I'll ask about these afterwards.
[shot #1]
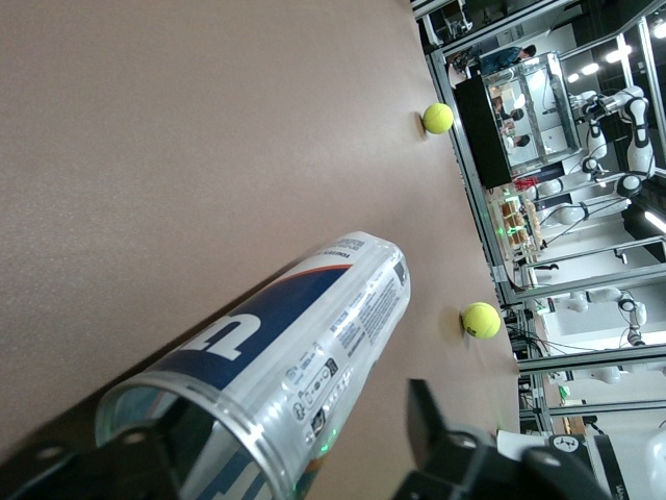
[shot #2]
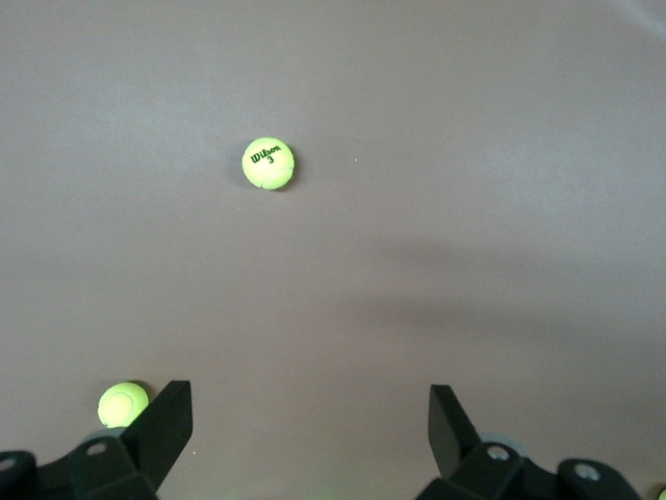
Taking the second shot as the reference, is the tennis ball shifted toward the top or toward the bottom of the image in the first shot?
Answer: toward the bottom
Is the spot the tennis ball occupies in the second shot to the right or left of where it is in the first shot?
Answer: left
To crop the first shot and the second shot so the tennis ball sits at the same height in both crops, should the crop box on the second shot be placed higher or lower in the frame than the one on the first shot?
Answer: higher
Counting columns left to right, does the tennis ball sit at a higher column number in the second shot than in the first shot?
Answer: no
